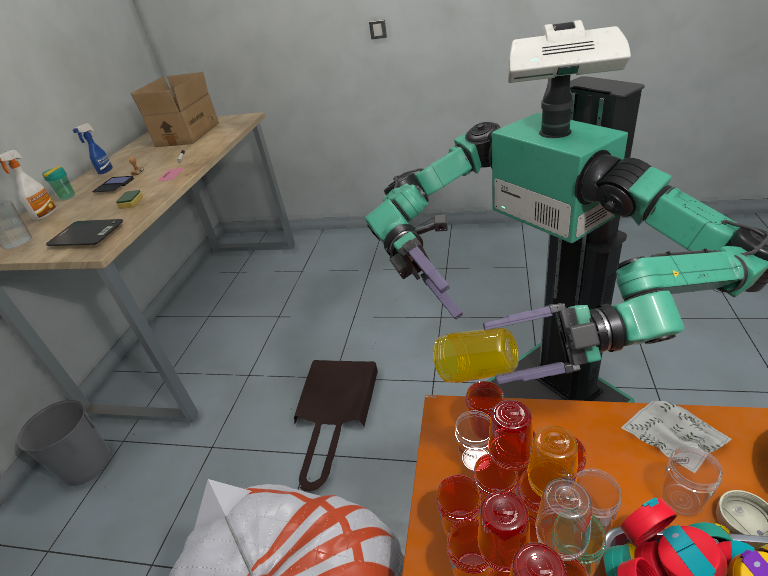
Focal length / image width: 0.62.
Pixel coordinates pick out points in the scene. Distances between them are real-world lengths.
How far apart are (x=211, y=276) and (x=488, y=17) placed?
2.178 meters

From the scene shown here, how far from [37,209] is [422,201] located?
5.740ft

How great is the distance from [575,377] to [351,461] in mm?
887

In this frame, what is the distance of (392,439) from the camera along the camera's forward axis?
1.918 metres

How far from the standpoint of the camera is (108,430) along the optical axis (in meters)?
2.166

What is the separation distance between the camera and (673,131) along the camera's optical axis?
2.617m

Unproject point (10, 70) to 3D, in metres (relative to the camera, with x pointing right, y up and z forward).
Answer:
(-1.535, 0.894, 1.986)

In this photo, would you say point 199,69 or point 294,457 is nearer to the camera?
point 294,457

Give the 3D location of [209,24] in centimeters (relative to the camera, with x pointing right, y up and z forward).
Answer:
(-96.7, 146.1, 267.9)

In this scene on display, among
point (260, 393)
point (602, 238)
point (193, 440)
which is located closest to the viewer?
point (602, 238)

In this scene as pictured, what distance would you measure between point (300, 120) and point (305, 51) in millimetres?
393

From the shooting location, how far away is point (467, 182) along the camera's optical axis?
2.995m

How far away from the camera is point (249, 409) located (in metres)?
2.148

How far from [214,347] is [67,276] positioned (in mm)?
743

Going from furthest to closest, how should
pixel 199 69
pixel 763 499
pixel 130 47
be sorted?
pixel 199 69 > pixel 130 47 > pixel 763 499

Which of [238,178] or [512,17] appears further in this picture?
[238,178]

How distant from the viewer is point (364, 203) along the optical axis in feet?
10.520

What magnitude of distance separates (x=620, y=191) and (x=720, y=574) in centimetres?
64.2

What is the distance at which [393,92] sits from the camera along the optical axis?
2738 millimetres

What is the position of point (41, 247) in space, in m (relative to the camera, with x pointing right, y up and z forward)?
(-1.225, 0.145, 1.729)

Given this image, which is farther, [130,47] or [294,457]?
[130,47]

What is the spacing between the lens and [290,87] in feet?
9.245

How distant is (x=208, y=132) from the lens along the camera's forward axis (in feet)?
8.451
